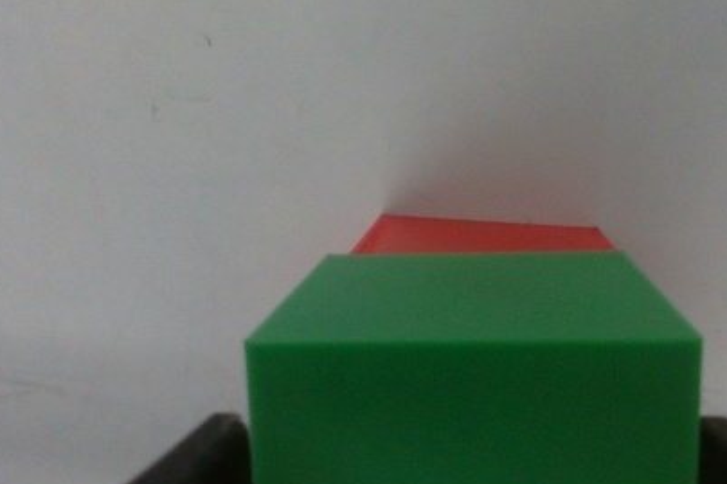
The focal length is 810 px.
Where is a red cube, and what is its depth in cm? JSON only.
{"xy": [483, 236], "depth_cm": 17.9}
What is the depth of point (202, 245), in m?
0.190
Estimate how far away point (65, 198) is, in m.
0.190
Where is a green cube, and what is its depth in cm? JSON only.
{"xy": [474, 430], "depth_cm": 9.7}
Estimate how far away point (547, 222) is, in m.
0.182
